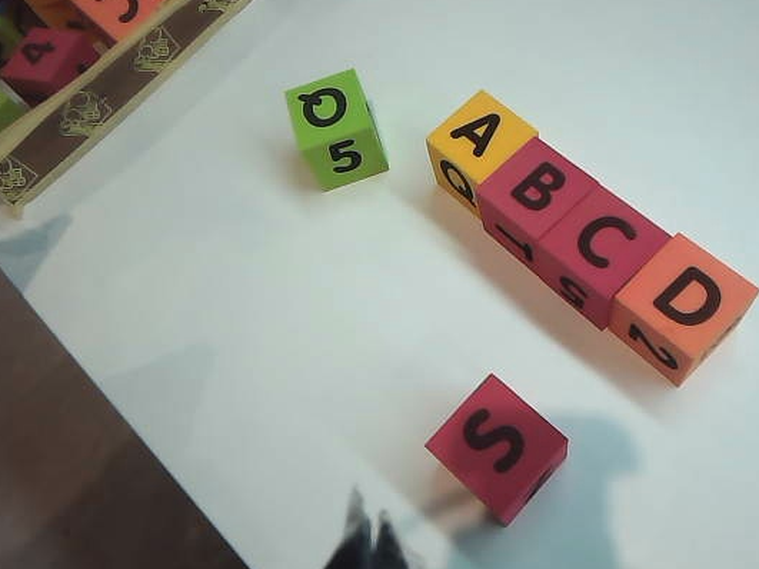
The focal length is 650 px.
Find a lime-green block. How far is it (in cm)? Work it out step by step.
Position in the image: (335, 126)
Endpoints: (318, 80), (352, 182)
Size in the image = √((352 − 318)² + (182 − 80)²) = 108 px
Real size ≈ 7.0 cm
Depth = focal length × real size ÷ size in the image = 650 × 7.0 ÷ 108 = 42.1 cm
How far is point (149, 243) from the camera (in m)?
0.468
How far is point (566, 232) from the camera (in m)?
0.358
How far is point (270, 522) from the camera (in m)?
0.373
